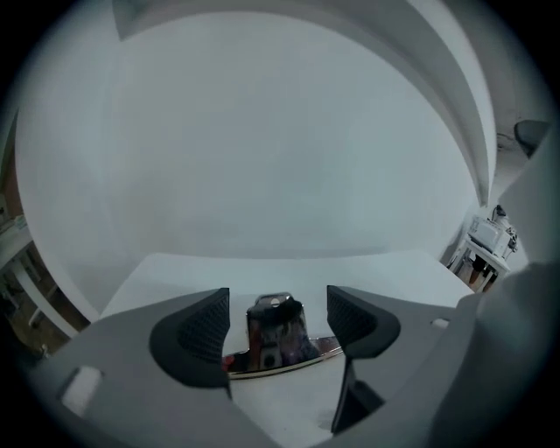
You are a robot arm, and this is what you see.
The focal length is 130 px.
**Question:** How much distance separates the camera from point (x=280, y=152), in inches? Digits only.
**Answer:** 11.0

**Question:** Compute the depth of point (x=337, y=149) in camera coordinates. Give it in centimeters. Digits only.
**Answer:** 27.6

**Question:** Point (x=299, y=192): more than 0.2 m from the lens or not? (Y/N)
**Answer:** Y

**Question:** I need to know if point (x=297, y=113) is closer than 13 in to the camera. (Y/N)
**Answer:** Y

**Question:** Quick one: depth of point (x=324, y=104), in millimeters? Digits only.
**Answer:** 218

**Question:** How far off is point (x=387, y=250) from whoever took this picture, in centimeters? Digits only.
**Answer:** 48.9

